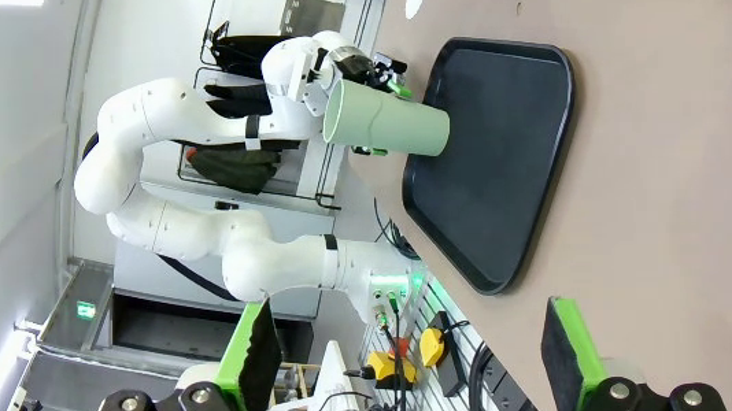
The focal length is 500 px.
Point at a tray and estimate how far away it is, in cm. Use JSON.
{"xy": [474, 196], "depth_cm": 58.1}
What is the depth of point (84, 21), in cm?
340.7
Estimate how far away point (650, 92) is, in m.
0.35
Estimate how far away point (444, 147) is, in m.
0.68
